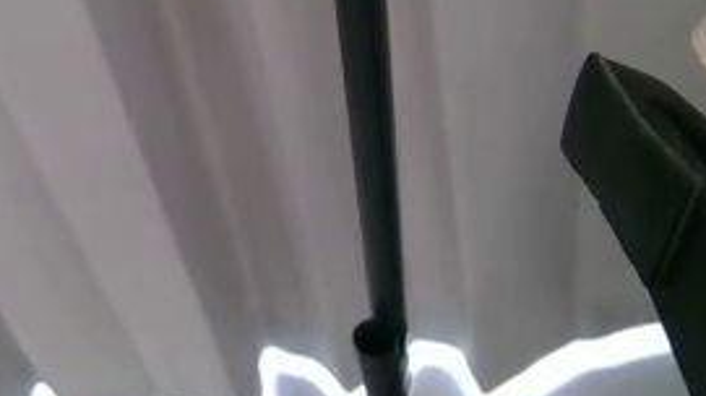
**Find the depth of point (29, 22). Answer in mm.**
I'd estimate 756 millimeters.

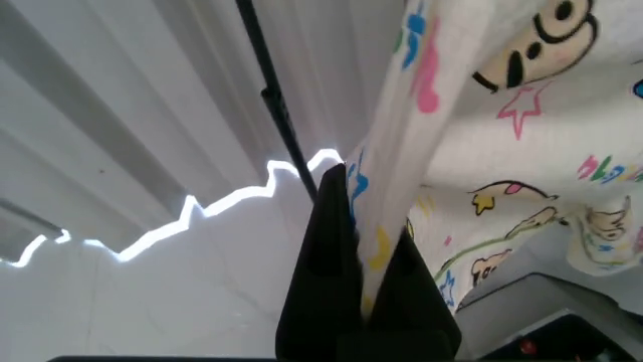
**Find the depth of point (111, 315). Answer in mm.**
I'd estimate 1125 millimeters.

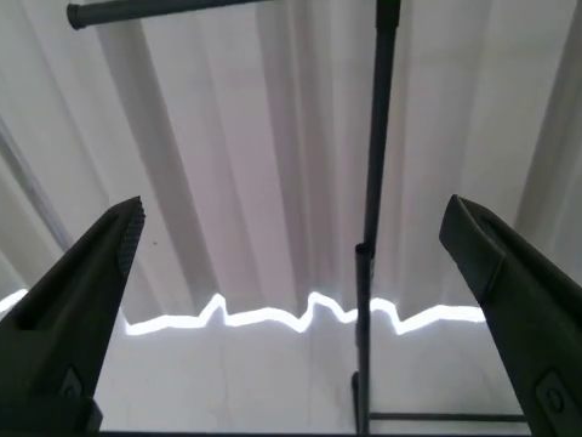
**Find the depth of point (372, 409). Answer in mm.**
I'd estimate 1116 millimeters.

